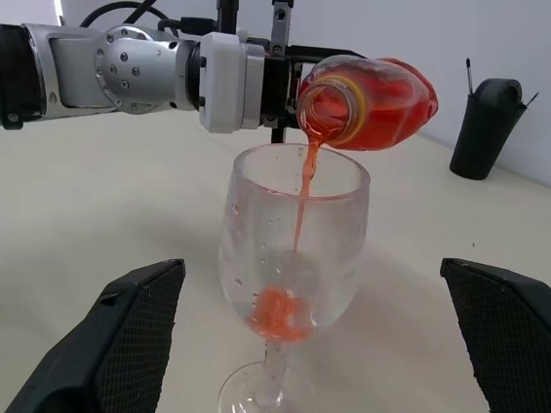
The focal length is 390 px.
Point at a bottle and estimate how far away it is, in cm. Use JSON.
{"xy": [362, 104], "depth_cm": 18.5}
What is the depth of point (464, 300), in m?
0.093
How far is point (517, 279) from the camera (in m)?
0.080
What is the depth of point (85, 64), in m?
0.264
